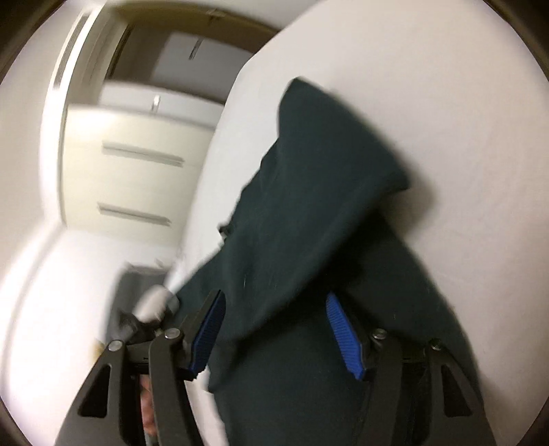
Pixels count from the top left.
the surface at 340,85–the surface at 191,131 distance: 221 cm
distance camera to the surface at 222,76: 254 cm
depth at the surface at 191,131: 189 cm
